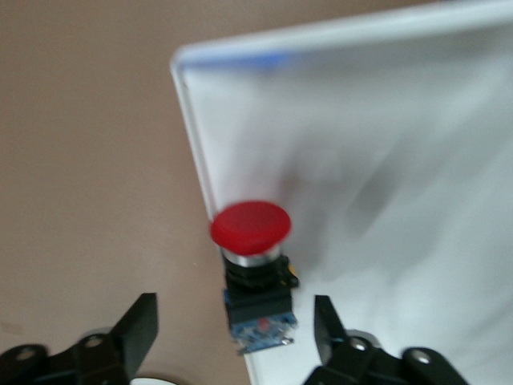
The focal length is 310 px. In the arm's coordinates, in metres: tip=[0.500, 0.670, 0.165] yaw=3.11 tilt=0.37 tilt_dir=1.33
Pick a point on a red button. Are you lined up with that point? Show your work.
Red button: at (248, 228)
Going straight down, the gripper lands at: (253, 212)
Error right in the picture ≈ -0.002 m
Error up in the picture ≈ -0.006 m
Picture right, in the arm's axes = (cos(yaw), sin(yaw)) = (cos(3.11), sin(3.11)) = (-1.000, 0.032)
Picture up, in the arm's axes = (-sin(yaw), cos(yaw)) = (-0.032, -1.000)
Move = error right * picture right + error up * picture up = -0.002 * (-1.000, 0.032) + (-0.006) * (-0.032, -1.000) = (0.002, 0.006) m
New position = tip + move = (0.500, 0.670) + (0.002, 0.006) = (0.502, 0.676) m
Distance to move = sqrt(0.002^2 + 0.006^2) = 0.006 m
Lined up (within 0.02 m)? 0.006 < 0.02, so yes
